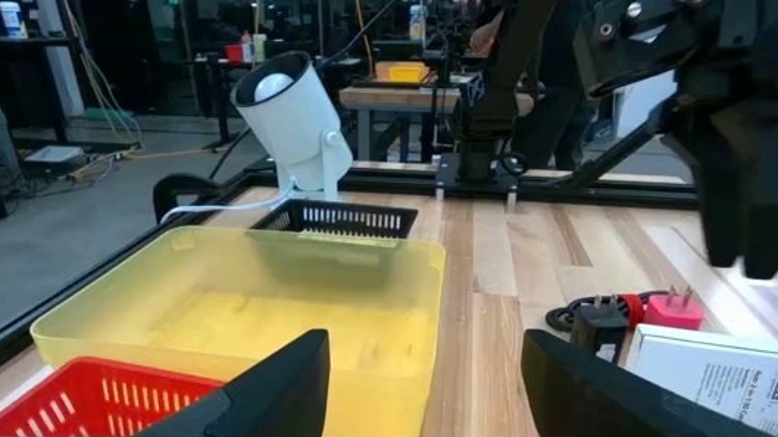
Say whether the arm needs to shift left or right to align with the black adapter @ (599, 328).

right

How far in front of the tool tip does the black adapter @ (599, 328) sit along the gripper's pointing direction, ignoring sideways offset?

roughly 0.221 m

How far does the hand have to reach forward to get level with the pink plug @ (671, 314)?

roughly 0.243 m

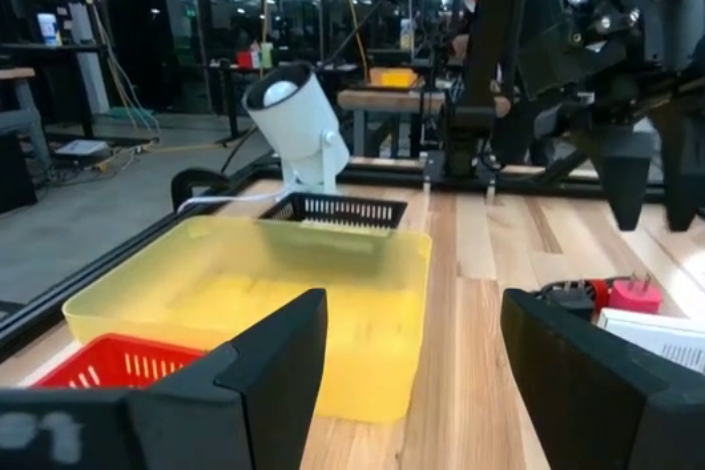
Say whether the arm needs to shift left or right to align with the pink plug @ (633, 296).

right

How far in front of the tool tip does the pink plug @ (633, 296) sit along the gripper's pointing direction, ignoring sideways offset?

roughly 0.243 m

